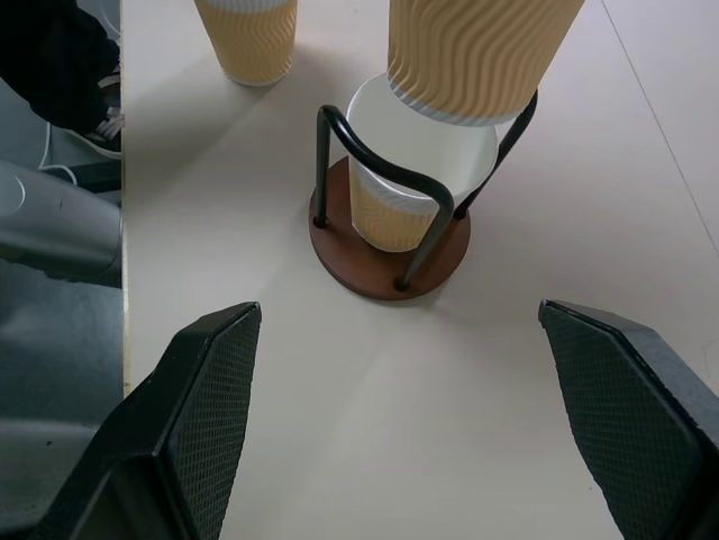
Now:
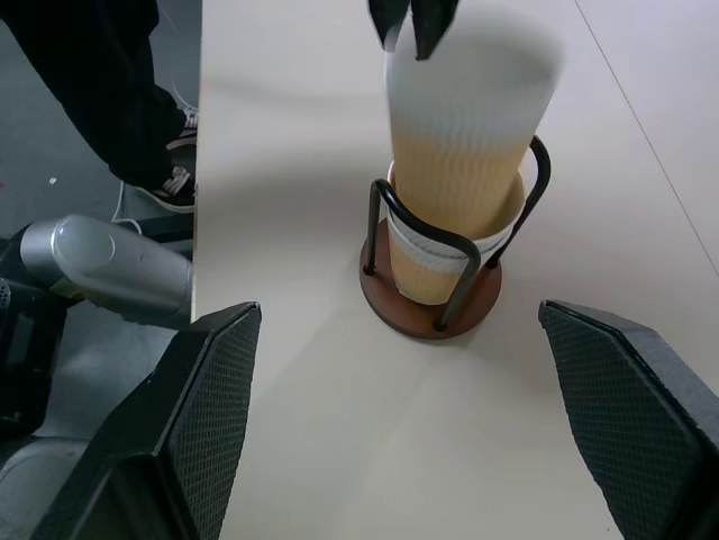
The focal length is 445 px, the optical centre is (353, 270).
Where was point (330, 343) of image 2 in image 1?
[277, 307]
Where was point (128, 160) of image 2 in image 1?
[52, 98]
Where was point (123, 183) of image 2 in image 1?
[49, 125]
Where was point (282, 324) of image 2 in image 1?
[219, 286]
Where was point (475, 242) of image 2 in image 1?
[446, 186]
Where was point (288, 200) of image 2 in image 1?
[224, 139]
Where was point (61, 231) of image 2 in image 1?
out of view
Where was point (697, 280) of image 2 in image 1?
[674, 231]
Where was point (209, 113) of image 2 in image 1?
[125, 30]
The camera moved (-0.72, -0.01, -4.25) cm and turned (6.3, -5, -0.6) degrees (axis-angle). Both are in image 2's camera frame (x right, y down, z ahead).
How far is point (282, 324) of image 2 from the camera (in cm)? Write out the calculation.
In image 1: (219, 286)
Lens distortion: small
Corrected for the turn = (219, 286) rotated by (-6.3, 5, 0.6) degrees = (259, 333)
Shift in x = 259 - 282 = -23 px
Pixels from centre = 259 - 353 = -94 px
Depth = (focal length × move right - pixels from centre × move ahead) / shift = (445 × (-0.72) - (-94) × (-4.25)) / (-23) = (-320.4 - 399.5) / (-23) = -719.9 / (-23) = 31.3 cm
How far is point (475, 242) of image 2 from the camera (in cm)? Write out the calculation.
In image 1: (446, 186)
Lens distortion: small
Corrected for the turn = (446, 186) rotated by (-6.3, 5, 0.6) degrees = (486, 236)
Shift in x = 486 - 475 = 11 px
Pixels from centre = 486 - 353 = 133 px
Depth = (focal length × move right - pixels from centre × move ahead) / shift = (445 × (-0.72) - 133 × (-4.25)) / 11 = (-320.4 - (-565.25)) / 11 = 244.85 / 11 = 22.3 cm
